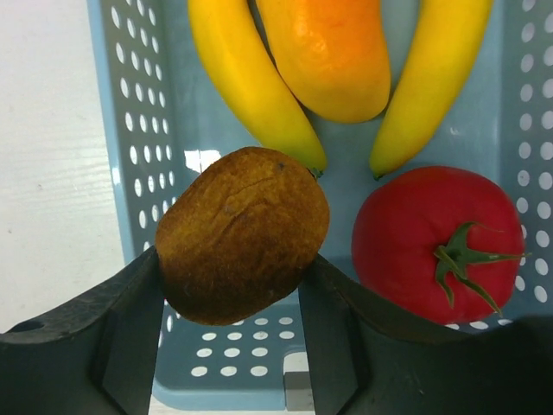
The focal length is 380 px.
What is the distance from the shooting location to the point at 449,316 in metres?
0.182

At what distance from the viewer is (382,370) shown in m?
0.064

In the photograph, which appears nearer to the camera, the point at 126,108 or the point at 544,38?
the point at 126,108

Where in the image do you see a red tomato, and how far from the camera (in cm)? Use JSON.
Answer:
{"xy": [437, 242], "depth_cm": 17.7}

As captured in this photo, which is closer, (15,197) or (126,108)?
(126,108)

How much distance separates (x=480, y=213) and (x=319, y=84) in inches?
3.76

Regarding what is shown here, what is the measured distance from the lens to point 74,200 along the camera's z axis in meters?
0.239

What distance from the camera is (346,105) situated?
194 millimetres

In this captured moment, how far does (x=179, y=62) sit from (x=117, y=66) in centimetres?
7.2

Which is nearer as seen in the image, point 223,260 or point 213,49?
point 223,260

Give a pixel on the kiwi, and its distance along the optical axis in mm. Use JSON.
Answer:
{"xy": [243, 233], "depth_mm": 113}

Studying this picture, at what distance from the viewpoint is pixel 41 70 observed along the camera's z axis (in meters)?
0.225

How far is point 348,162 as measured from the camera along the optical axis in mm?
234

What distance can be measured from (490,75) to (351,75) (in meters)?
0.096

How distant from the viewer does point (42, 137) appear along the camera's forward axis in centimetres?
23.2

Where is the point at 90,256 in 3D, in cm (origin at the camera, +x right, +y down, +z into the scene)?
(-12.8, 3.4, 24.5)

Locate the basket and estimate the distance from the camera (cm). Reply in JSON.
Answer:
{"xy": [135, 130], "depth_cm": 17.0}

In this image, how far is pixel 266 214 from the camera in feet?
0.376

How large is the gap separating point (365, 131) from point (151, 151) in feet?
0.412

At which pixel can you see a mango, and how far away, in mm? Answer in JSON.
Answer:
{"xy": [329, 52], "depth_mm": 179}

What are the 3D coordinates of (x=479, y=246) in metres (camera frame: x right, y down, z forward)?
(0.091, 0.018, 0.178)
